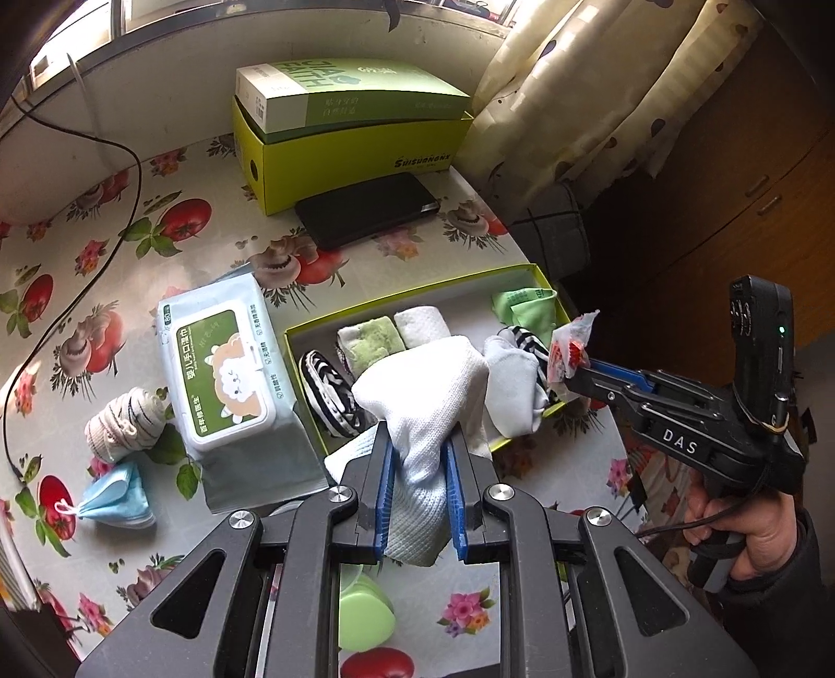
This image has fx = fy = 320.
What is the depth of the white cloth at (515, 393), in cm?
27.5
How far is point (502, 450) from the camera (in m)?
0.29
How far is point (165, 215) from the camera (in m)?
0.27
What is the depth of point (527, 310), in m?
0.32
